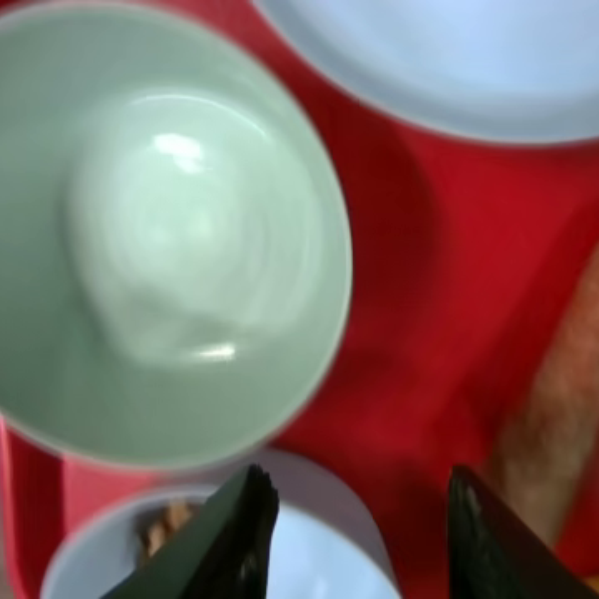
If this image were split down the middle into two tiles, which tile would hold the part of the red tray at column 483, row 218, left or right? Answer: Right
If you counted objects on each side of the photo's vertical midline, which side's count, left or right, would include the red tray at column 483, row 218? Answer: Right
